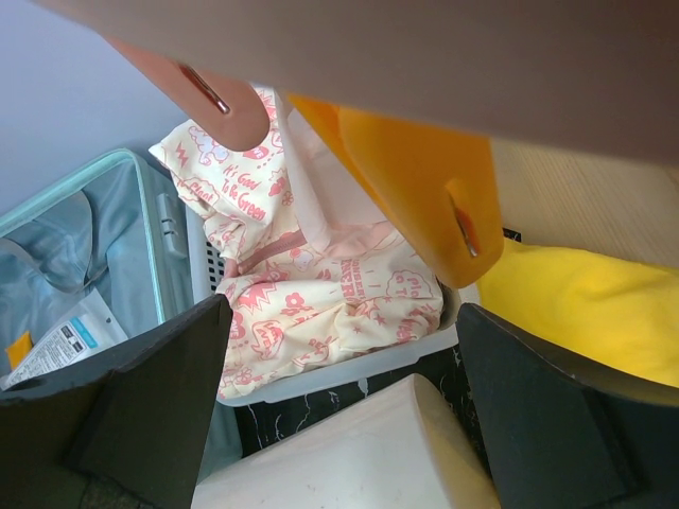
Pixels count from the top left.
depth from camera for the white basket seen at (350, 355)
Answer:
362 mm.
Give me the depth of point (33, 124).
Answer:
469 mm.
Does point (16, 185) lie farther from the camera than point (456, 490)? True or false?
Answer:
True.
